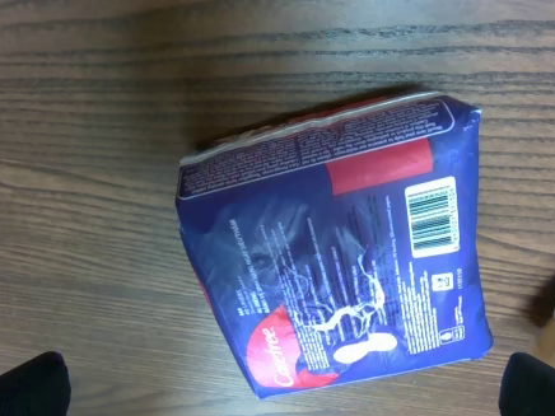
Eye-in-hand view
[INFO] required jaw opening for the barcode: 2cm.
[INFO] width of the pack in scene: 11cm.
